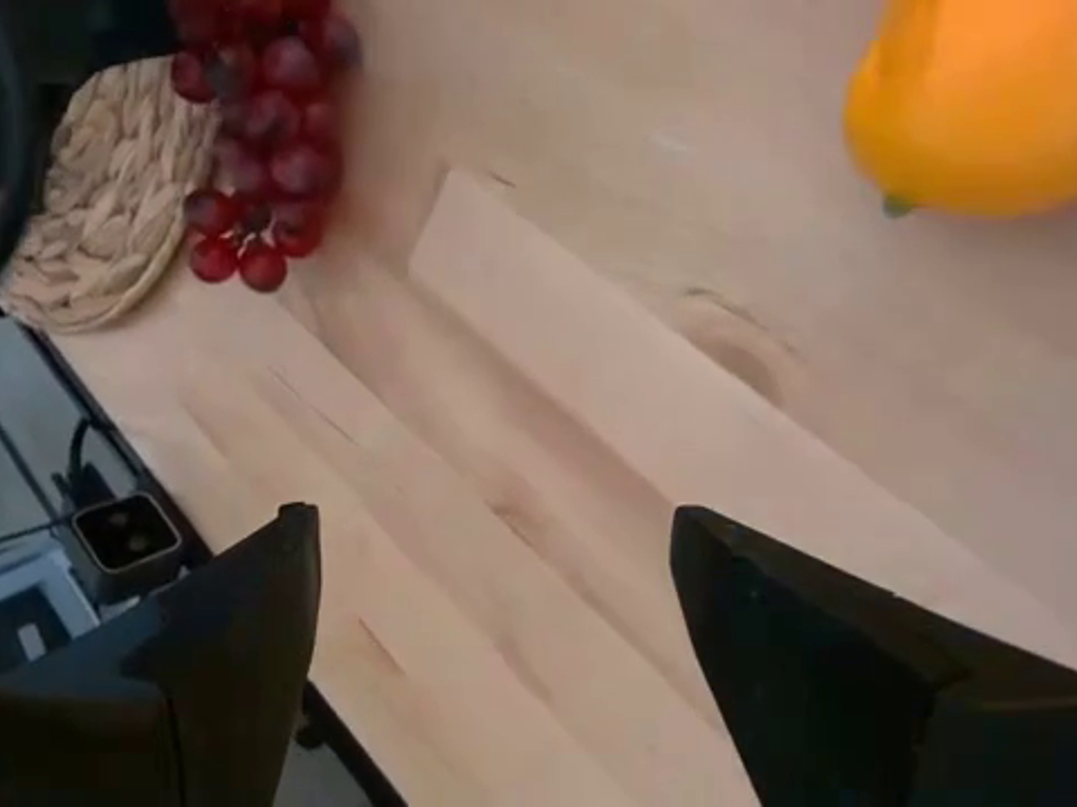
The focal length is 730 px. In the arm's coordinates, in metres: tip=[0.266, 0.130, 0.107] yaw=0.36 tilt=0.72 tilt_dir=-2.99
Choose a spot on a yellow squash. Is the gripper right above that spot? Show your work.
Yellow squash: at (1006, 93)
Where the gripper would land: (760, 404)
Gap right in the picture ≈ 0.047 m
Gap up in the picture ≈ 0.068 m
Picture right, in the arm's axes = (cos(yaw), sin(yaw)) = (cos(0.36), sin(0.36)) = (0.936, 0.352)
Picture up, in the arm's axes = (-sin(yaw), cos(yaw)) = (-0.352, 0.936)
Move = gap right × picture right + gap up × picture up = 0.047 × (0.936, 0.352) + 0.068 × (-0.352, 0.936) = (0.020, 0.080) m
New position = tip + move = (0.266, 0.130) + (0.020, 0.080) = (0.286, 0.210) m
Length of the move = √(0.020² + 0.080²) = 0.082 m
Lined up (within 0.02 m)? 0.082 ≥ 0.02, so no
